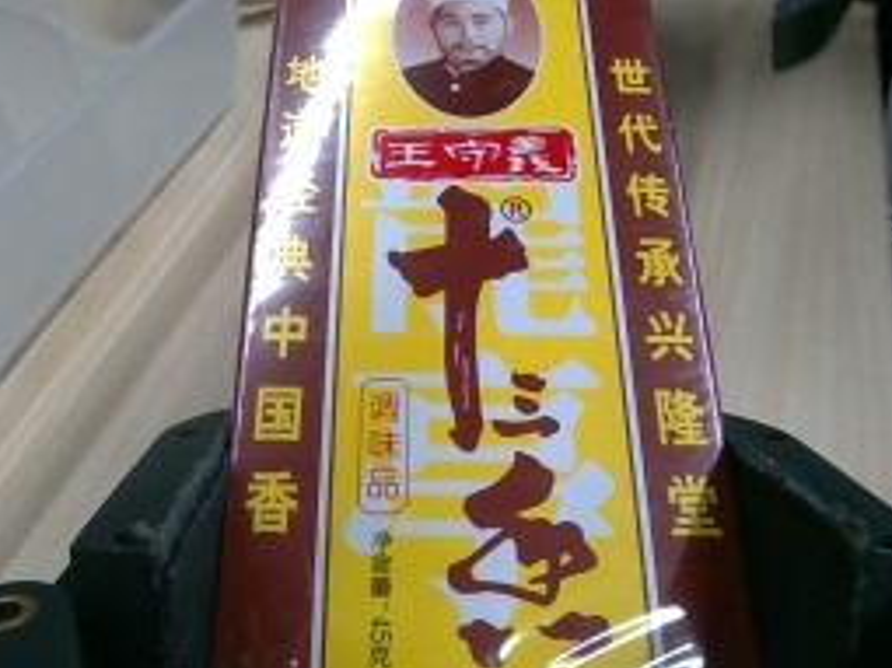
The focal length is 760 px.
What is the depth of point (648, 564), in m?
0.08
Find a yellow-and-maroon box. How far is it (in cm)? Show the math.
Position in the image: (480, 519)
Opposite edges: (246, 340), (708, 340)
Span in the image = 708 - 246 = 462 px
Physical span ≈ 5.7 cm
Distance from the camera = focal length · physical span / span in the image = 760 · 5.7 / 462 = 9.4 cm
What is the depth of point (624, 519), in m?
0.09
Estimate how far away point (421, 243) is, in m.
0.10
